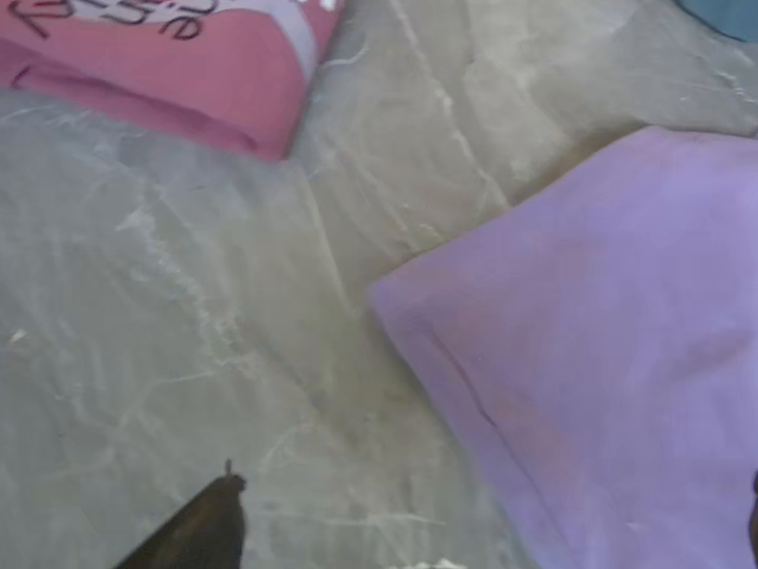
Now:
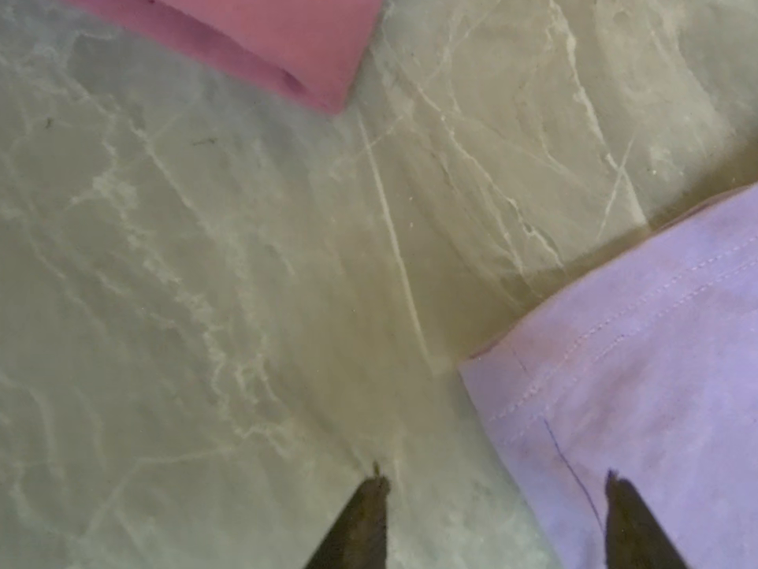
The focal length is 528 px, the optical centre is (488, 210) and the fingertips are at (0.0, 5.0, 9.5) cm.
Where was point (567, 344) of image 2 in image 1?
[446, 278]
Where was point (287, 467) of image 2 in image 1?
[251, 384]
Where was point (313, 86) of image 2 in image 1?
[257, 138]
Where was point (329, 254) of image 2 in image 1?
[278, 249]
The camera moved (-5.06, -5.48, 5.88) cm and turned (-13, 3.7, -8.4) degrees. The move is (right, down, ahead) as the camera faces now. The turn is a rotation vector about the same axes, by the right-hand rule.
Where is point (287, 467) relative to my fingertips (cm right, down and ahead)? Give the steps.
Same point in image 1: (251, 384)
Lens distortion: small
Corrected for the turn = (251, 384) rotated by (13, -3.7, 8.4) degrees = (205, 224)
Shift in y = 224 − 467 = -243 px
Pixels from centre = 224 − 210 = 14 px
Depth = (focal length × move down − pixels from centre × move ahead) / shift = (528 × (-5.48) − 14 × 5.88) / (-243) = (-2893.44 − 82.32) / (-243) = -2975.76 / (-243) = 12.2 cm
Right of the camera ≈ -4.6 cm
Down from the camera ≈ 5.6 cm
From the fingertips = (right, down, depth) − fingertips = (-4.6, 5.6, 12.2) − (0.0, 5.0, 9.5) = (-4.6, 0.6, 2.7) cm
Between the fingers? no
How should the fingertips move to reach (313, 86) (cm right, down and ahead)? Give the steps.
Same point in image 1: (257, 138)
Lens distortion: small
Corrected for the turn = (257, 138) rotated by (13, -3.7, 8.4) degrees = (221, -35)
Shift in y = -35 − 86 = -121 px
Pixels from centre = -35 − 210 = -245 px
Depth = (focal length × move down − pixels from centre × move ahead) / shift = (528 × (-5.48) − (-245) × 5.88) / (-121) = (-2893.44 − (-1440.6)) / (-121) = -1452.84 / (-121) = 12.0 cm
Right of the camera ≈ -4.0 cm
Down from the camera ≈ -2.6 cm
From the fingertips = (right, down, depth) − fingertips = (-4.0, -2.6, 12.0) − (0.0, 5.0, 9.5) = (-4.0, -7.6, 2.5) cm
Between the fingers? no
